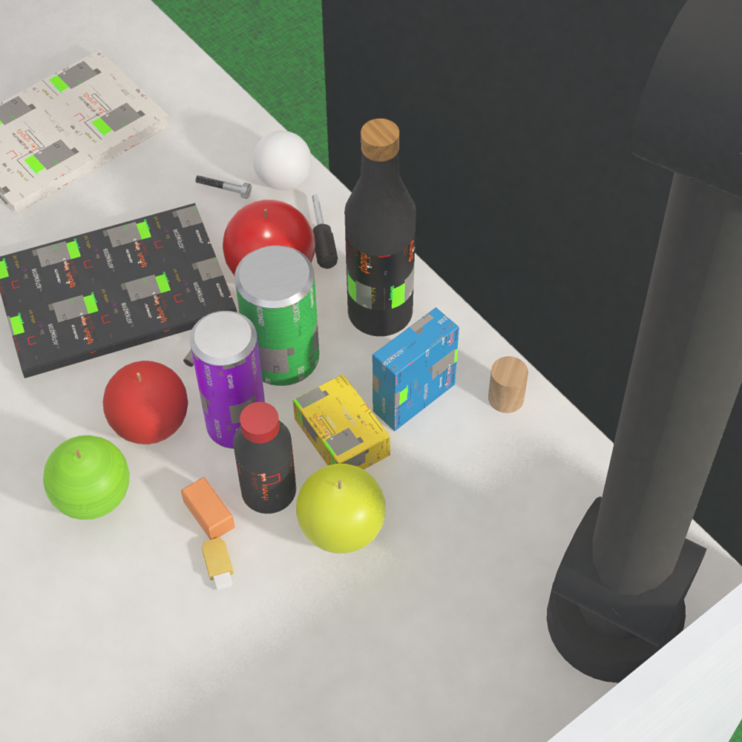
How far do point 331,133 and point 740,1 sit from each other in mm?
1657

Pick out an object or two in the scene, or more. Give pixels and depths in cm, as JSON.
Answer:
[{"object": "ball", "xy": [282, 160], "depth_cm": 133.2}, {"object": "bottle", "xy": [380, 237], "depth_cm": 116.1}]

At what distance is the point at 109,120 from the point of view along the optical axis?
4.626 feet

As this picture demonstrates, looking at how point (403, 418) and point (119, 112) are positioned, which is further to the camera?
point (119, 112)

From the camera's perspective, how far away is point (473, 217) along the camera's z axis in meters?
1.982

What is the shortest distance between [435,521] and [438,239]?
99.3cm

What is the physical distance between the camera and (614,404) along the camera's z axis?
6.363ft

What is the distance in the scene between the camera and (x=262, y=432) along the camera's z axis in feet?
3.564

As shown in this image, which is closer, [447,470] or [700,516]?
[447,470]

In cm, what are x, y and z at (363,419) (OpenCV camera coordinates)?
(-0.6, 4.1, 118.7)

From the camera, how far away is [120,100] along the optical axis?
142.6 cm

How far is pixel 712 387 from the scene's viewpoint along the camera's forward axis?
2.466 ft

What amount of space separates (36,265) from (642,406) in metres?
0.703

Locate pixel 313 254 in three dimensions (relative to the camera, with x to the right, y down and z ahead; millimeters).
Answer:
(-52, -106, 1283)

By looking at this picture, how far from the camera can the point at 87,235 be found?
1330 mm

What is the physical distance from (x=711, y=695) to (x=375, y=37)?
112.5 centimetres

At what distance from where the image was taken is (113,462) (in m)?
1.138

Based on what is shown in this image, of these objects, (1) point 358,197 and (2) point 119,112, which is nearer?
(1) point 358,197
